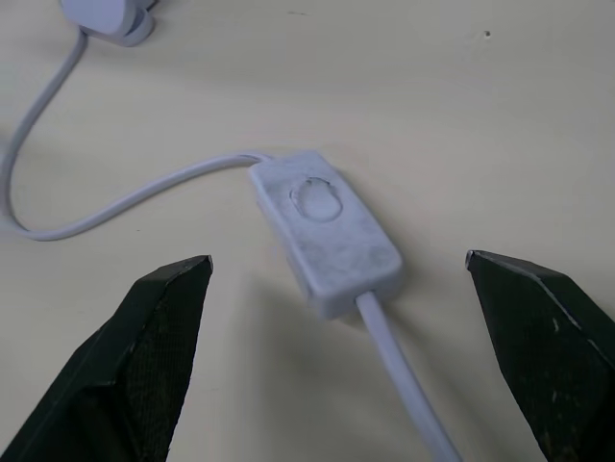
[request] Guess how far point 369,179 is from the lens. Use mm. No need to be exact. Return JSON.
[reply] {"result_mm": 139}
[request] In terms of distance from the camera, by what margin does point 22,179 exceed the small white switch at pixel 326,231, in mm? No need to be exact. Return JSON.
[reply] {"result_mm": 88}
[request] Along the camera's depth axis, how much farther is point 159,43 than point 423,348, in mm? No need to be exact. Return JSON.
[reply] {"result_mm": 125}
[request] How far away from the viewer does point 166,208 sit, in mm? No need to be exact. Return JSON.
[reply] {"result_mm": 159}
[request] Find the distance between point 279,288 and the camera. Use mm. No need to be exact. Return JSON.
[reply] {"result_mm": 125}
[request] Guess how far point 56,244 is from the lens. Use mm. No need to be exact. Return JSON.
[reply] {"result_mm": 169}
